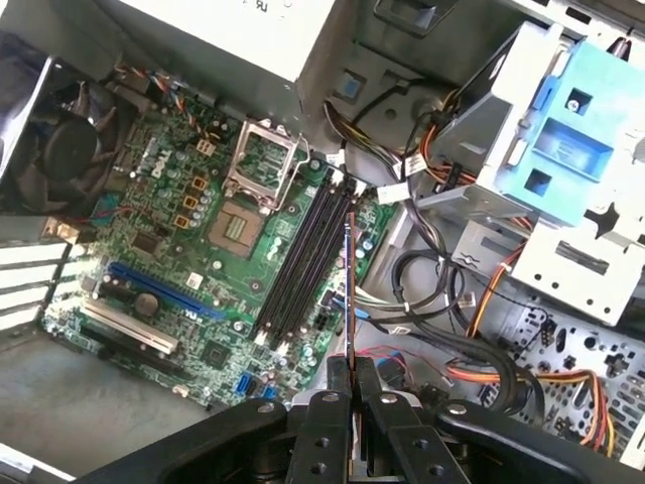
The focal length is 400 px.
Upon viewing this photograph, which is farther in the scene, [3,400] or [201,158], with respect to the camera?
[201,158]

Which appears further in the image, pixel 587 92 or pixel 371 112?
pixel 371 112

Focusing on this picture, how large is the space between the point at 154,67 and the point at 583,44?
29.9 cm

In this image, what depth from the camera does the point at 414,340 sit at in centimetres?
36.7

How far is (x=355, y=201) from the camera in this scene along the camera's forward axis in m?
0.342

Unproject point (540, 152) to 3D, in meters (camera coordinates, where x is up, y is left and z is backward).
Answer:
(0.045, -0.105, -0.191)

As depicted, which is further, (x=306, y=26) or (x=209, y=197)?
(x=209, y=197)

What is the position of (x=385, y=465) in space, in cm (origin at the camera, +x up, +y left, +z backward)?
(-5.2, -1.5, -9.4)

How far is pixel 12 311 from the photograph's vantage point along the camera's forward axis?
322 mm

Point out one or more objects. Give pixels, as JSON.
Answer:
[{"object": "ram", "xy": [352, 292]}]

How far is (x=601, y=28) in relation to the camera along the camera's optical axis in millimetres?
194

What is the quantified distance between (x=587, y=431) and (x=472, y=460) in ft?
0.630

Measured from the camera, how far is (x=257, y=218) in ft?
1.141

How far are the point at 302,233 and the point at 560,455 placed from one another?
10.81 inches

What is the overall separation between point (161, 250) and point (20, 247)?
0.102m

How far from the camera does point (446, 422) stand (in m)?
0.104

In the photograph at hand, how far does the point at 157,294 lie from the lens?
348 millimetres

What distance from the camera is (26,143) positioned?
0.216 metres
